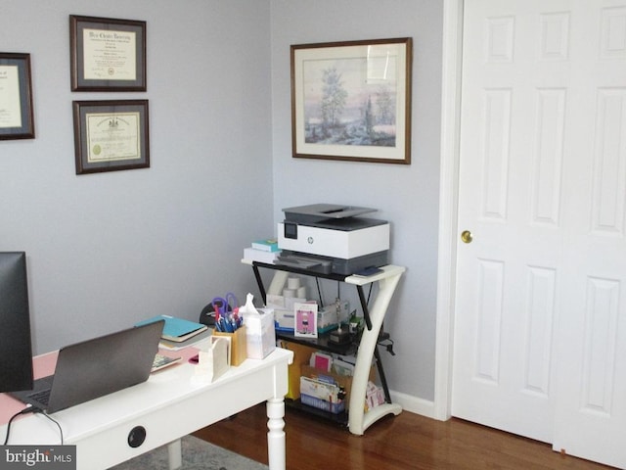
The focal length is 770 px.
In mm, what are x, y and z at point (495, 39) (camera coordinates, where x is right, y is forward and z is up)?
(822, 3463, 879)

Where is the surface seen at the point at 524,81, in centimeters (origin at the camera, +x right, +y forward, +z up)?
(94, 340, 68)

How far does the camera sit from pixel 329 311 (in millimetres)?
3902

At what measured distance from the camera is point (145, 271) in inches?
148

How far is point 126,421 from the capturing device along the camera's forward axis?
2145mm

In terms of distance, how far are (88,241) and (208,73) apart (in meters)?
1.08

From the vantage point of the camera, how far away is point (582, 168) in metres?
3.27

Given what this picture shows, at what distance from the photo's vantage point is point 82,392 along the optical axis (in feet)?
7.04

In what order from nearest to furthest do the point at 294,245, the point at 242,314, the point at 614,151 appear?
the point at 242,314
the point at 614,151
the point at 294,245

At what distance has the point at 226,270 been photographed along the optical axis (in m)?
4.18

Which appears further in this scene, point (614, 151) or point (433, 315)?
point (433, 315)

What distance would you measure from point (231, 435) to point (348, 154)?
1.53m

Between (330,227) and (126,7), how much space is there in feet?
4.51

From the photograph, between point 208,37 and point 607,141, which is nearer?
point 607,141

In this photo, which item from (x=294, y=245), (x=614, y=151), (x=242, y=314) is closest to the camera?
(x=242, y=314)

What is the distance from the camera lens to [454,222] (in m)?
3.70

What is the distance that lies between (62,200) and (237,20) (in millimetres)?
1390

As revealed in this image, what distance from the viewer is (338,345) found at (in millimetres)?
3721

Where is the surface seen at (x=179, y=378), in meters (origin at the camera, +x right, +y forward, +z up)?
(-0.42, 2.42, -0.45)

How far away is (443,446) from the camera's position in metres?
3.58

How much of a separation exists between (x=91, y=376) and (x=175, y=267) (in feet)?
5.86

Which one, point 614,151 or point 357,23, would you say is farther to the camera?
point 357,23

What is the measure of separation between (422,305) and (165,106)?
1601 millimetres
